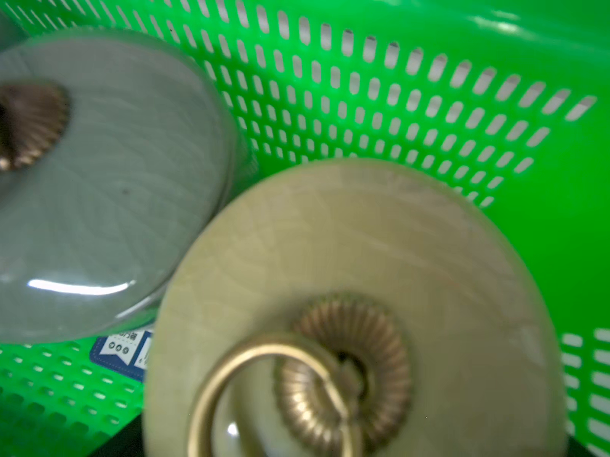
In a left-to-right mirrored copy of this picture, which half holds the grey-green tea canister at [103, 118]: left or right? Right
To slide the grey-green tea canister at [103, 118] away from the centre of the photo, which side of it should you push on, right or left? Right
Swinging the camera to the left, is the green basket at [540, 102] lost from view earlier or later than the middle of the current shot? Earlier
